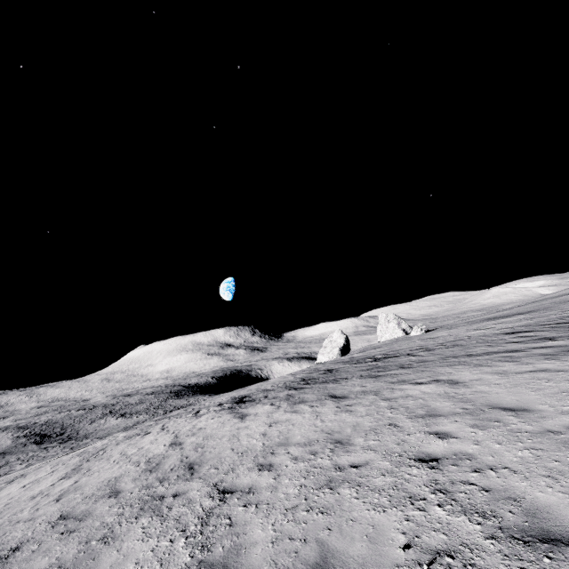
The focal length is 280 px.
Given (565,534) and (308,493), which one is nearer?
(565,534)

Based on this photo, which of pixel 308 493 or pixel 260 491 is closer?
pixel 308 493

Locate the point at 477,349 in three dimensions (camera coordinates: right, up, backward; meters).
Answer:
(9.36, -3.16, -13.77)

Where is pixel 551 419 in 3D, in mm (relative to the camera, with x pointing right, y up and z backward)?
(5425, -2735, -5777)

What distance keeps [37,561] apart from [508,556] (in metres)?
7.53

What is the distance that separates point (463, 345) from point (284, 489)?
1434cm

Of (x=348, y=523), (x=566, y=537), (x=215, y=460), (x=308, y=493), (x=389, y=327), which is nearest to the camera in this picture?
(x=566, y=537)

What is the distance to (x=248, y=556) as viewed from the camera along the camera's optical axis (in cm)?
407

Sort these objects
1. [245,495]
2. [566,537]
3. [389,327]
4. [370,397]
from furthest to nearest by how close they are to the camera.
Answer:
[389,327] > [370,397] > [245,495] > [566,537]

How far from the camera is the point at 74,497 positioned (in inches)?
310

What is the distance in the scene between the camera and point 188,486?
22.1ft

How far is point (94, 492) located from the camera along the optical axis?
25.8ft

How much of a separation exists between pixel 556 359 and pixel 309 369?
18.4 m

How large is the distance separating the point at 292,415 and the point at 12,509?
8.76 m

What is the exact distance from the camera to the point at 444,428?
650 centimetres

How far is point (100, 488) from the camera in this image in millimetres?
8039

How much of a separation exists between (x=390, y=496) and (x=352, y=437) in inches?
102

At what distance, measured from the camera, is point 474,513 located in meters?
3.89

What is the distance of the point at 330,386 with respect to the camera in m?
13.8

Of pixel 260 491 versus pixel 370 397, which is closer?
pixel 260 491

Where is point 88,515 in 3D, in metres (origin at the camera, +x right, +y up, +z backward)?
(-4.52, -5.32, -6.56)

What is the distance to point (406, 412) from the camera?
7.97 metres

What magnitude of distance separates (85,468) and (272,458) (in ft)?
29.2
